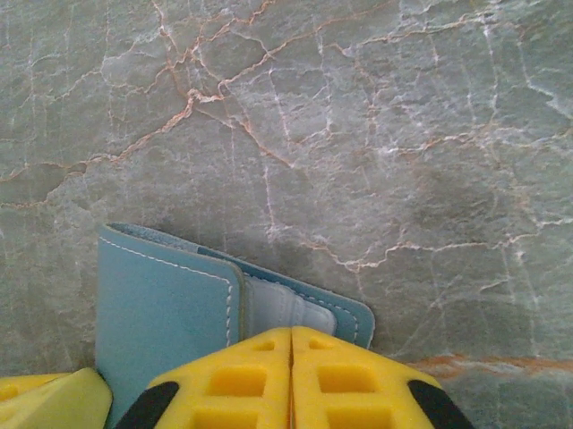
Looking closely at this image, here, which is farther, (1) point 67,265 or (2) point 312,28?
(1) point 67,265

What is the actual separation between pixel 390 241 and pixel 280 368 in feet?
0.143

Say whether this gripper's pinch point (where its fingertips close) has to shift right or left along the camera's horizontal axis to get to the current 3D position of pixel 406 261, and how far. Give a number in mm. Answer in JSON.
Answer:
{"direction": "right", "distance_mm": 30}

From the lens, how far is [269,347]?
0.262 ft

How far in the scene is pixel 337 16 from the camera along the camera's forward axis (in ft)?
0.325

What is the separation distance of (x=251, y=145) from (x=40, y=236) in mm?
104

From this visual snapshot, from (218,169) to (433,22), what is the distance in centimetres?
7.3

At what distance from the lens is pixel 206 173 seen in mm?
115

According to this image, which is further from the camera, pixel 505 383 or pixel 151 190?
pixel 151 190

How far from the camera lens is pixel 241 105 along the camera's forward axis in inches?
4.33

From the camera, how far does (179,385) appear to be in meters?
0.063

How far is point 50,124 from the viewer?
0.144 m

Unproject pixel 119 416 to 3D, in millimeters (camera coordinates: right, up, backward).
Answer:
(-58, -70, -118)

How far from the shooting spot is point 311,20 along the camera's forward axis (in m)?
0.102

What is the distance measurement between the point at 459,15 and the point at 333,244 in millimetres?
67

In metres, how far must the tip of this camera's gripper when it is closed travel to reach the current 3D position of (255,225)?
0.036

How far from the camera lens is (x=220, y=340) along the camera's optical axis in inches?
3.58

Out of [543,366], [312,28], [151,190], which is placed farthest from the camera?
[151,190]

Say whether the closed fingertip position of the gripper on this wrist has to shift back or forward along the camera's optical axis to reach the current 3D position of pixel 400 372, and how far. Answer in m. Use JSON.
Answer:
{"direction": "back", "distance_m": 0.027}

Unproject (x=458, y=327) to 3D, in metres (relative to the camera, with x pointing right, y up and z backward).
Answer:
(0.042, -0.029, -0.086)

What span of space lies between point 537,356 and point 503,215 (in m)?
0.033

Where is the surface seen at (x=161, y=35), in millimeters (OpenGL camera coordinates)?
(-45, 63, -123)

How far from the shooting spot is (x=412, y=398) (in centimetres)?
5.8

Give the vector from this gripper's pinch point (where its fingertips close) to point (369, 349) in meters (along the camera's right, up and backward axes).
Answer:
(0.021, -0.002, 0.000)

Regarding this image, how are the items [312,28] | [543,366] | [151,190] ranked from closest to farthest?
1. [543,366]
2. [312,28]
3. [151,190]

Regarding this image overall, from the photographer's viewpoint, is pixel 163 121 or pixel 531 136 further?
pixel 163 121
